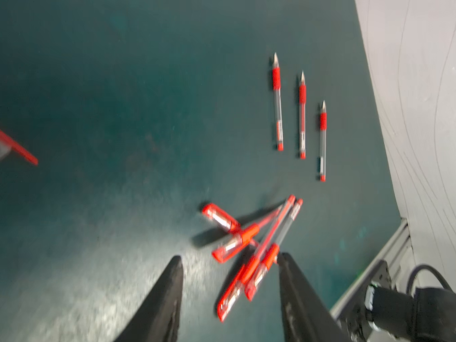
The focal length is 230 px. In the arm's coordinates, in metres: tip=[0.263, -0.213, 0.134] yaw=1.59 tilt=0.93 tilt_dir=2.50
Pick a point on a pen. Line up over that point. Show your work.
Pen: at (275, 61)
Where the gripper would land: (134, 231)
Gap right in the picture ≈ 0.181 m
Gap up in the picture ≈ 0.209 m
Picture right, in the arm's axes = (cos(yaw), sin(yaw)) = (cos(1.59), sin(1.59)) = (-0.019, 1.000)
Picture up, in the arm's axes = (-sin(yaw), cos(yaw)) = (-1.000, -0.019)
Move = gap right · picture right + gap up · picture up = 0.181 · (-0.019, 1.000) + 0.209 · (-1.000, -0.019) = (-0.212, 0.177) m
New position = tip + move = (0.263, -0.213) + (-0.212, 0.177) = (0.051, -0.036) m
Length of the move = √((-0.212)² + 0.177²) = 0.276 m
Lined up already (within 0.02 m)? 0.276 ≥ 0.02, so no
